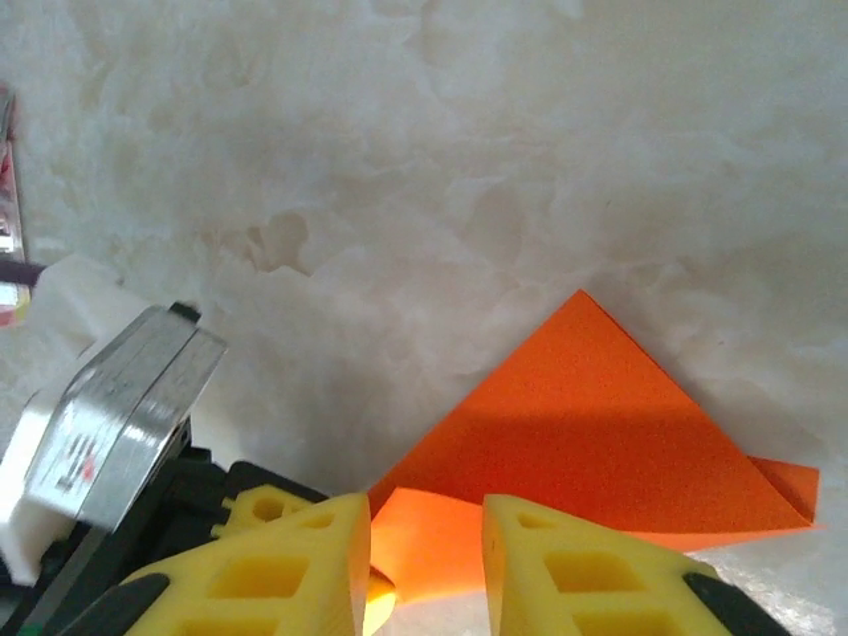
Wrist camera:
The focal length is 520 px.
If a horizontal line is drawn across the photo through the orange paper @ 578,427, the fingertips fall below it.
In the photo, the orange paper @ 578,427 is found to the right of the gripper.
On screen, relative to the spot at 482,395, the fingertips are lower.
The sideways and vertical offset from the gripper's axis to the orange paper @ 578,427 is 4 cm right and 2 cm down.
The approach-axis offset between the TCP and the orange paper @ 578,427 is 6 cm.
